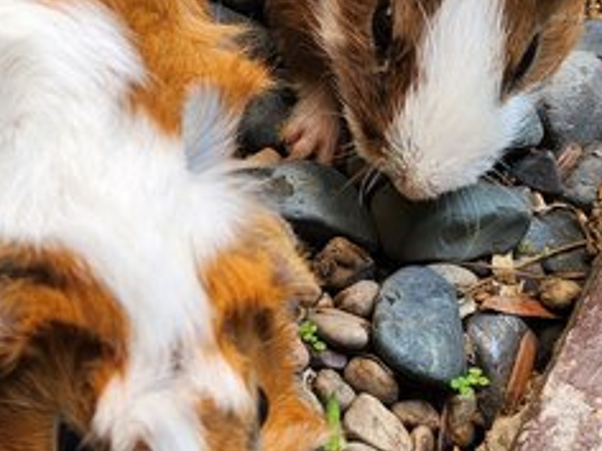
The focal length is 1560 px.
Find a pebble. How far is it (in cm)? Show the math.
Position in the image: (450, 222)
Endpoints: (376, 228), (526, 217)
Size in the image = √((526 − 376)² + (228 − 217)²) = 150 px
Real size ≈ 4.0 cm
Depth = focal length × real size / size in the image = 1560 × 4.0 / 150 = 41.6 cm
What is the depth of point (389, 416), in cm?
37.6
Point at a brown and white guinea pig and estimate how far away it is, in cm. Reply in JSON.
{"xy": [49, 133], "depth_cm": 31.8}
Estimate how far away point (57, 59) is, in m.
0.323
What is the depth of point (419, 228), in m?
0.410
